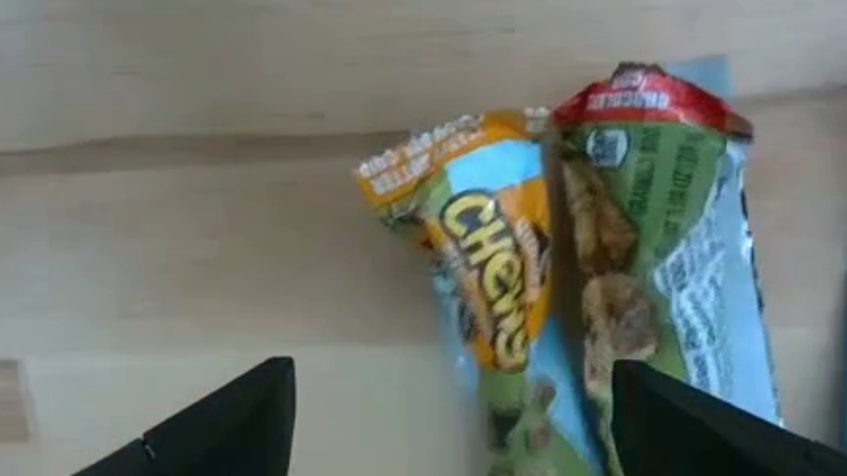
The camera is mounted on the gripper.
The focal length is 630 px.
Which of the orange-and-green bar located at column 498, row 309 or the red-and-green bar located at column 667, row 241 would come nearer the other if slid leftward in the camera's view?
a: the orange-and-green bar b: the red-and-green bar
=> b: the red-and-green bar
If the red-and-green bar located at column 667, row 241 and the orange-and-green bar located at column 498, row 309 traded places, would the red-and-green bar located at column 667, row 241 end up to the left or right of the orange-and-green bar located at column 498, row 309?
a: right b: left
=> b: left
